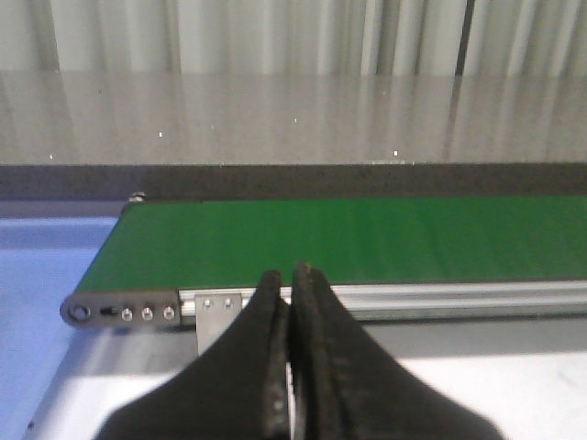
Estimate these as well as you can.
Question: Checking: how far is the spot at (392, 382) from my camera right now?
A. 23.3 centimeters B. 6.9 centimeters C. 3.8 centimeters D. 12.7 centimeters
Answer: B

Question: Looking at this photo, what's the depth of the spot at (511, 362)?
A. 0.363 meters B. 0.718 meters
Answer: A

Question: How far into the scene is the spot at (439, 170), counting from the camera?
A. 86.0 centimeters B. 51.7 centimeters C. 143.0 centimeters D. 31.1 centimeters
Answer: B

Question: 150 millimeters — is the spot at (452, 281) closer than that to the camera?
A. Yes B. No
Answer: B

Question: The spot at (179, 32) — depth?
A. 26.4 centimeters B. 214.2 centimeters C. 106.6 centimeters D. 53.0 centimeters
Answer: C

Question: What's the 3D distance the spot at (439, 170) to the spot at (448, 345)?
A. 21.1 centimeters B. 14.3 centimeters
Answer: A

